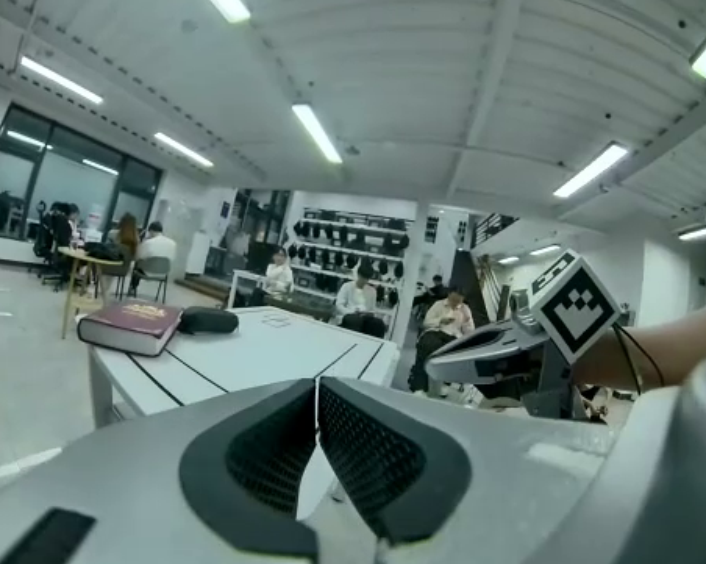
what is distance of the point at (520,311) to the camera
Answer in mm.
227
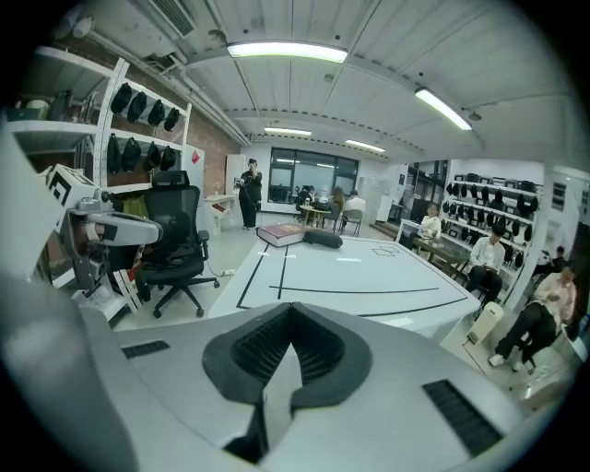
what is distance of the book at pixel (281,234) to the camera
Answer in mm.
548
